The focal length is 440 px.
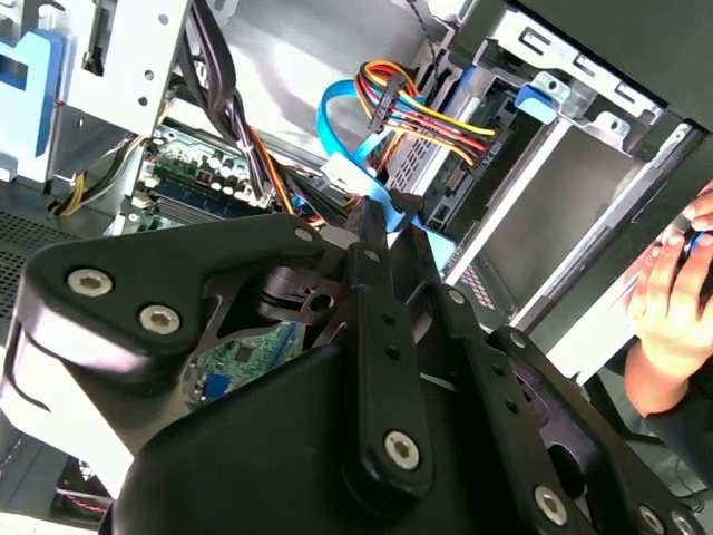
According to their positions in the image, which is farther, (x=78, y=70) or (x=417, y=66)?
(x=417, y=66)

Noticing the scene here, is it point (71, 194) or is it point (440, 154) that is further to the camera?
point (71, 194)

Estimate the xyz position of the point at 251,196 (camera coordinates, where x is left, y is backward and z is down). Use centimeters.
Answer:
(7.5, -31.9, -4.9)

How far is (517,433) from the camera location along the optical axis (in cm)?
7.8

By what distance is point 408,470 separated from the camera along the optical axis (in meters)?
0.061

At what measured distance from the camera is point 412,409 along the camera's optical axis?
72 millimetres

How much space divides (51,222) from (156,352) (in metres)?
0.320

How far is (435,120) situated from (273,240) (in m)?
0.110

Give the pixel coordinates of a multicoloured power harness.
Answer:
[430, 118]

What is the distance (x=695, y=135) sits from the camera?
18.1 cm

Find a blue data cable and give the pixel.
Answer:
[326, 125]

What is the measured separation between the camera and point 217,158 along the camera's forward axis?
0.320 metres

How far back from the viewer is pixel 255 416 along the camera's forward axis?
0.068 m

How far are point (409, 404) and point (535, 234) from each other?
0.767 feet

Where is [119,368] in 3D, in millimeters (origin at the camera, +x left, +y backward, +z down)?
(35, -64, 15)

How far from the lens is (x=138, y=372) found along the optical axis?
0.212 ft

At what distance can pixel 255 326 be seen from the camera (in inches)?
4.34

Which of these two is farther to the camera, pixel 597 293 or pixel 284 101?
pixel 284 101

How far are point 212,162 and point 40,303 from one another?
0.905 feet
